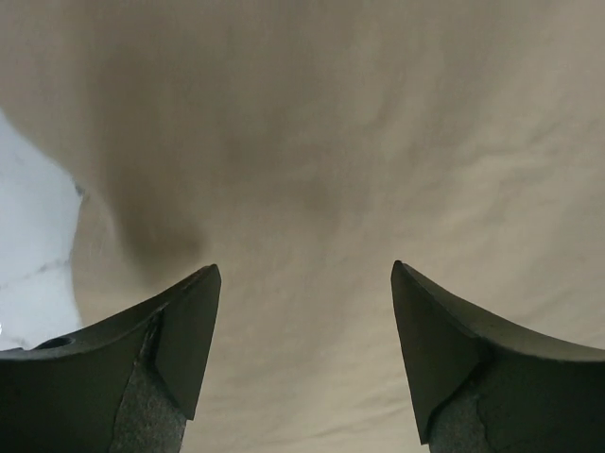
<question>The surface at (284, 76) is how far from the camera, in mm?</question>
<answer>127 millimeters</answer>
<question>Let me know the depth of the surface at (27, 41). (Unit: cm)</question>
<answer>10.6 centimeters</answer>
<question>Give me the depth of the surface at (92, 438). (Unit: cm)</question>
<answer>6.7 centimeters</answer>
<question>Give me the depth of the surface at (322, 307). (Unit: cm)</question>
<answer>19.8 centimeters</answer>
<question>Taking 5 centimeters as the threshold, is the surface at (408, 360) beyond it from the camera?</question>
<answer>yes</answer>
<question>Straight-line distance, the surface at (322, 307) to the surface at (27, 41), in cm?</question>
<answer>16.0 centimeters</answer>
